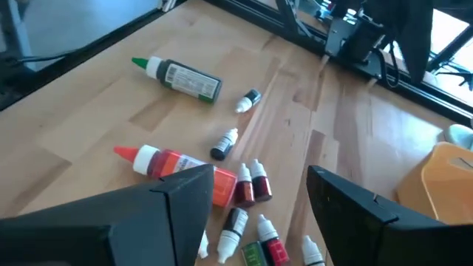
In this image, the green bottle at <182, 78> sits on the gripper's left.
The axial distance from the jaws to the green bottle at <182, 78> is 8 in.
